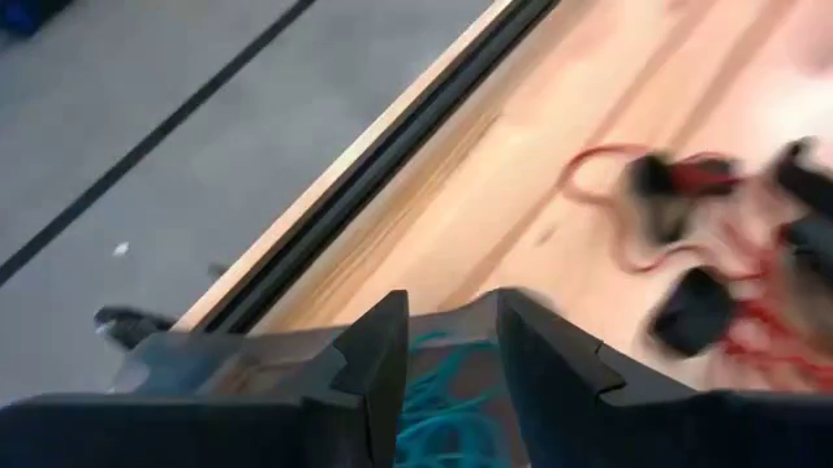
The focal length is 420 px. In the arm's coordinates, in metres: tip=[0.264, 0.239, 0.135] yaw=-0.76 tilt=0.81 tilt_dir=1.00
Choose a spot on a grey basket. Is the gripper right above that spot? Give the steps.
Grey basket: pixel (443, 390)
Spot straight below the gripper: (488, 377)
Offset right in the image ≈ -0.026 m
Offset up in the image ≈ -0.006 m
Image right, in the arm's axes = (cos(yaw), sin(yaw)) = (cos(-0.76), sin(-0.76)) = (0.725, -0.689)
Image up, in the arm's axes = (-sin(yaw), cos(yaw)) = (0.689, 0.725)
Move = offset right × image right + offset up × image up = -0.026 × (0.725, -0.689) + (-0.006) × (0.689, 0.725) = (-0.023, 0.014) m
Goal = tip + move = (0.264, 0.239) + (-0.023, 0.014) = (0.241, 0.253) m
Length of the move = √((-0.023)² + 0.014²) = 0.027 m
Lined up (within 0.02 m)? 0.027 ≥ 0.02, so no
